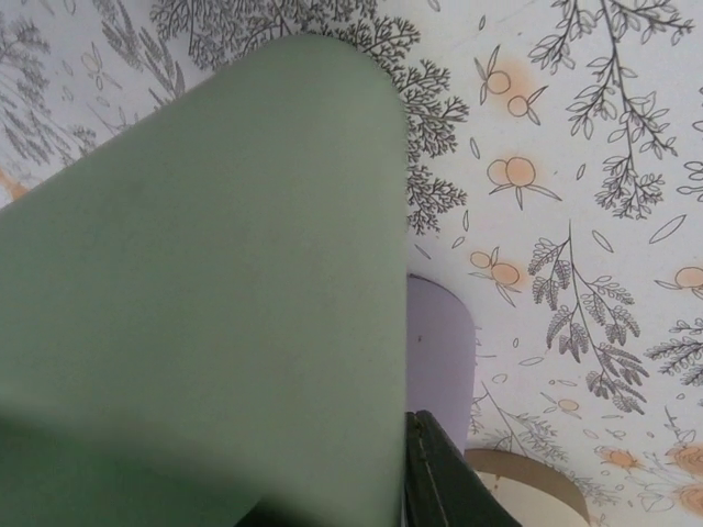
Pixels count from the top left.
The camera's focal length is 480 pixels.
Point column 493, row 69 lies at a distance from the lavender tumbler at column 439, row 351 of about 4 in.
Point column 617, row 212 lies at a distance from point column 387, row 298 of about 4 in.
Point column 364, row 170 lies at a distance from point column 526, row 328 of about 5 in.
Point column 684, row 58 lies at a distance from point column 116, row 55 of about 8 in.
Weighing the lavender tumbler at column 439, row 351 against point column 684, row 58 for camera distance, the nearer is point column 684, row 58.
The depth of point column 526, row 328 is 8 in.
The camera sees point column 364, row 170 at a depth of 4 in.
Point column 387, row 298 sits 3 in from the camera.
